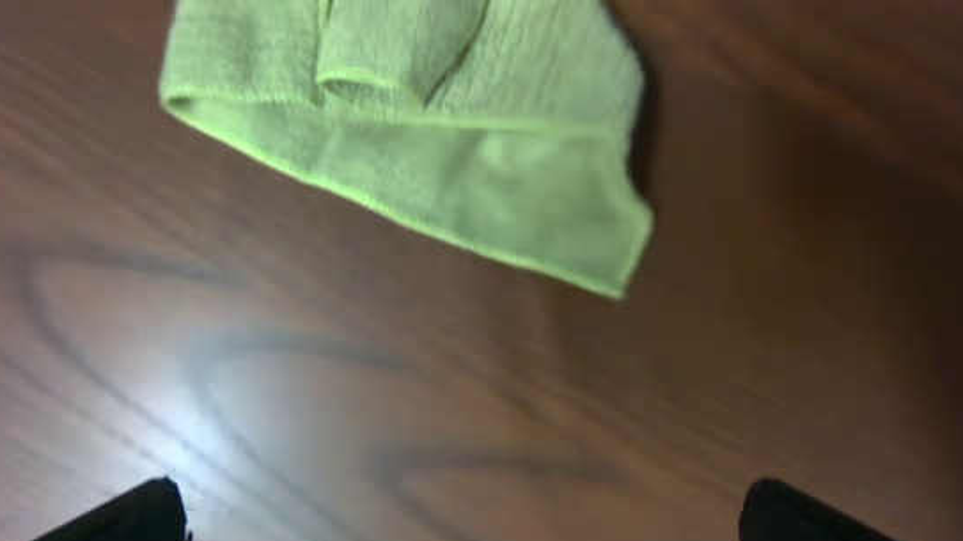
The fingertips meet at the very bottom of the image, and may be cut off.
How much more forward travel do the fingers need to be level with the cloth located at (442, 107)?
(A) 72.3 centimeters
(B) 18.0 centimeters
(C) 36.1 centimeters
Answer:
B
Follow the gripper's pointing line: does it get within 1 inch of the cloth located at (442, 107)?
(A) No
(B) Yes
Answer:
A
